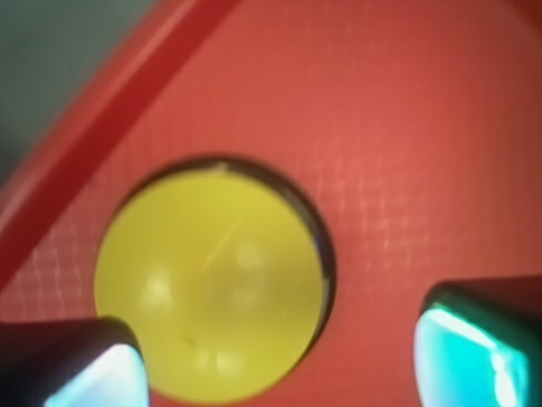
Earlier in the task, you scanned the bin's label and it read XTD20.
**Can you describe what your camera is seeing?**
A round yellow disc-like object with a dark edge sits on a textured red surface with a raised rim, with two glowing blue-green gripper tips at the bottom corners.

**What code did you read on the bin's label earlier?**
The bin's label read XTD20.

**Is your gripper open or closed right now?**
Open.

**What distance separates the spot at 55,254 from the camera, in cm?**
14.4

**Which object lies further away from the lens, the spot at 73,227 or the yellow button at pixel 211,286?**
spot at 73,227

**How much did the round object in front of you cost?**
Can't tell from the photo.

